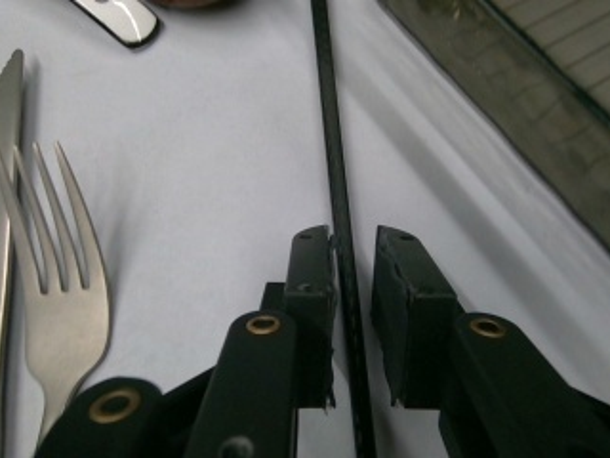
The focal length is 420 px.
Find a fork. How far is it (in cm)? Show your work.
Pixel: (67, 319)
Edges: (25, 295), (105, 283)
Apparent span = sqrt((105 - 25)^2 + (295 - 283)^2) = 81 px
Real span: about 2.3 cm
Distance from the camera = focal length * real span / apparent span = 420 * 2.3 / 81 = 11.9 cm
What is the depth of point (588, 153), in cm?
10.4
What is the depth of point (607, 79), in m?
0.134
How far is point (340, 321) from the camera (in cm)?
9.3
